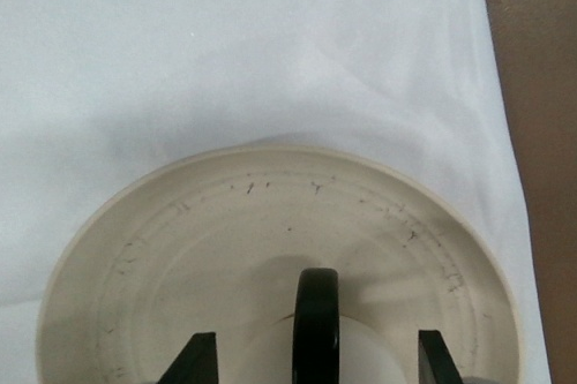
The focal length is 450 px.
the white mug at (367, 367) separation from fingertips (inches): 1.7
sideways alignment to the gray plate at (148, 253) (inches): 3.4 left
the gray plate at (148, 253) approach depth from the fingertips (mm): 58
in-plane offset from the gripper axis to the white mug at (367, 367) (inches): 0.8 right, 0.9 down
